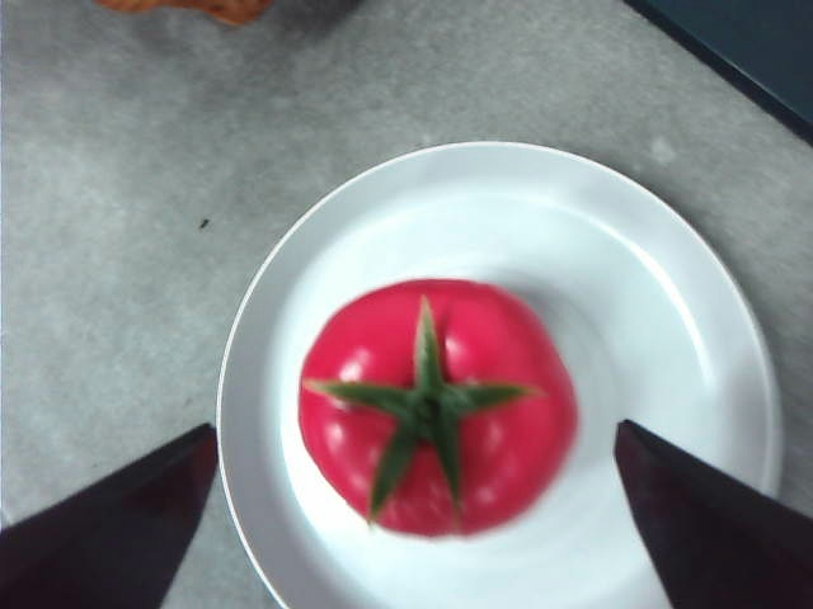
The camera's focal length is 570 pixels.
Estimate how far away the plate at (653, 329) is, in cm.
19.3
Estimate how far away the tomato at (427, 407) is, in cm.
15.6
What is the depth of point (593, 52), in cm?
22.0
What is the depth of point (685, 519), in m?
0.095
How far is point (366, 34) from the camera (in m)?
0.247
